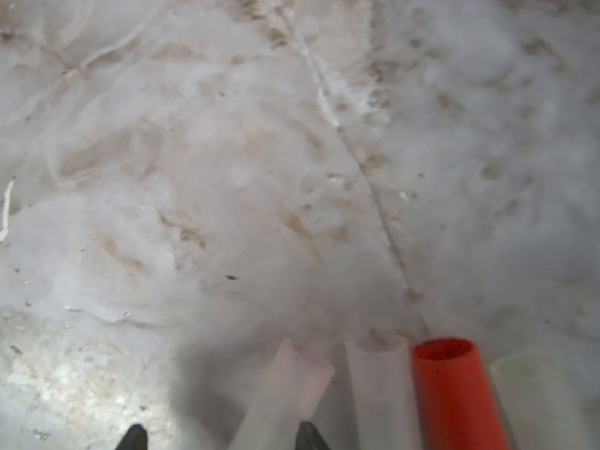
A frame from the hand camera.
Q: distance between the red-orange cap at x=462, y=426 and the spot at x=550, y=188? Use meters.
0.06 m
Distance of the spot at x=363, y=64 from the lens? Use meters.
0.11 m
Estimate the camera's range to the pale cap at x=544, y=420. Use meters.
0.11 m
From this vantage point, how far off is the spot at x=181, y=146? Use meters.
0.10 m
